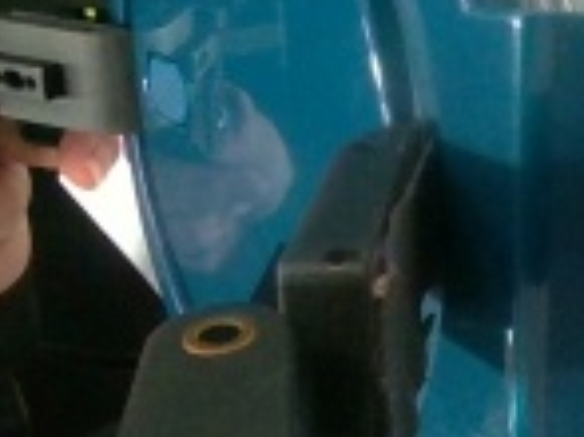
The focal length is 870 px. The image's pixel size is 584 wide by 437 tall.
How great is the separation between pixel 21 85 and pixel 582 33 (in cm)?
15.8

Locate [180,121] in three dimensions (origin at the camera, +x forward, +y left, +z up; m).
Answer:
(0.206, 0.024, 0.023)

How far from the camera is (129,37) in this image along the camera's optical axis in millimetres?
214

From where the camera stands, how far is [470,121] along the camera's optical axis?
0.088 metres

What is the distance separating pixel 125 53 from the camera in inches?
8.37

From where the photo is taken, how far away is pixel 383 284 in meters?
0.073

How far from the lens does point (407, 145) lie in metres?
0.090

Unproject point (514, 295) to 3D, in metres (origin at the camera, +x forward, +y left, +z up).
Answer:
(0.085, -0.022, -0.008)

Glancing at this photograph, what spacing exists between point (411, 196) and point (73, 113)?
14.4 cm

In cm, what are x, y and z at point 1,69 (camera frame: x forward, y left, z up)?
(20.9, 6.3, 3.4)

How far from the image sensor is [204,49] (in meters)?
0.187

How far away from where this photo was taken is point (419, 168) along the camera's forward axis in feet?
0.291

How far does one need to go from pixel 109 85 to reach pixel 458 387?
0.448 ft

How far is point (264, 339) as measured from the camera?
67 millimetres

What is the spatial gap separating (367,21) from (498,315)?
0.042 m

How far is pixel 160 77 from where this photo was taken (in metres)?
0.211
